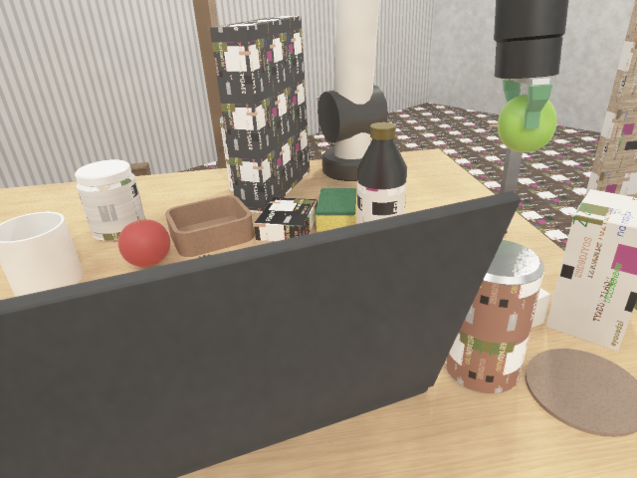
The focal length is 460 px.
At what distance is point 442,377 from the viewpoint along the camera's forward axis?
416 mm

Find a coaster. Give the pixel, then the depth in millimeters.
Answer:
[584,391], 390 millimeters

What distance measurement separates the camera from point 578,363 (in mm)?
418

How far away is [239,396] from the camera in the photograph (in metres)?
0.292

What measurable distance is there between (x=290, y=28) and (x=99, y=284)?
2.118 feet

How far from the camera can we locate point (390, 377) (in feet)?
1.162

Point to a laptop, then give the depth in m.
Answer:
(238, 345), 0.252 m

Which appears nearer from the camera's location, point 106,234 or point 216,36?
point 216,36

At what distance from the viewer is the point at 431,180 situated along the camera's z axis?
0.827 m

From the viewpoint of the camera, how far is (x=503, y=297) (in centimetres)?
34.3

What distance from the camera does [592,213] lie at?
407 millimetres

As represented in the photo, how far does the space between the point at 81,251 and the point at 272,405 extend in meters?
0.468

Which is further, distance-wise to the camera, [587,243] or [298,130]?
[298,130]

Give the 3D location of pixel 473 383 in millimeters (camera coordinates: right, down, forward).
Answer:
(133, 124, 392)

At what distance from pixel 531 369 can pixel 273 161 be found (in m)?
0.480

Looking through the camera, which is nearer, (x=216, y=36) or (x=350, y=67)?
(x=216, y=36)

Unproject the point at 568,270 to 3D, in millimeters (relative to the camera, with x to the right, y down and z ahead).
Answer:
(236, 30, 430)

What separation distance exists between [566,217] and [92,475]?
2.442 metres

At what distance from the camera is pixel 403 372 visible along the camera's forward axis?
1.169 ft

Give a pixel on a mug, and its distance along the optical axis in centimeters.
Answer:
(38, 253), 53.0 centimeters

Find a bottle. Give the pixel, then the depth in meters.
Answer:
(381,176), 0.537 meters
